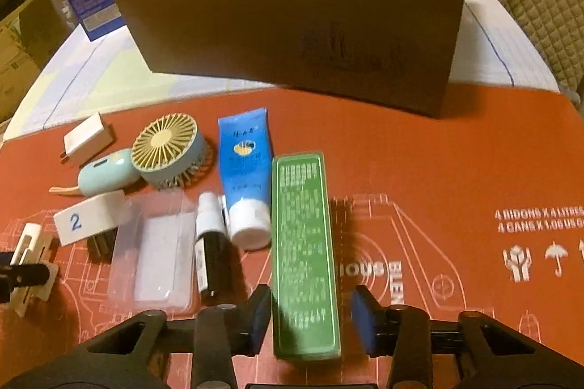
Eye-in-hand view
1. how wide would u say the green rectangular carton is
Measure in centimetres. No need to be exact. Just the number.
3
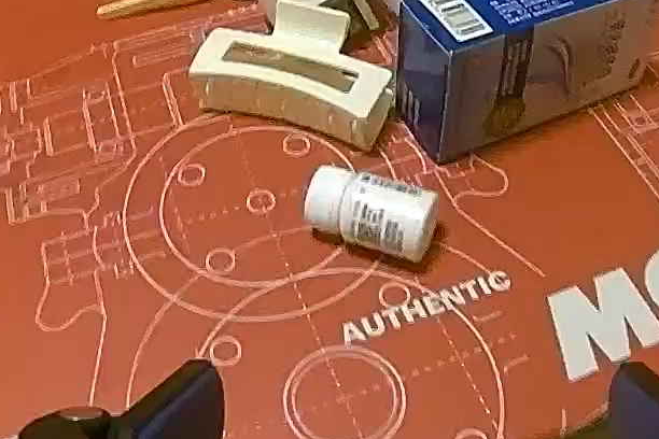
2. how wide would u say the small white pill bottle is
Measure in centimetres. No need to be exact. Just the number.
3
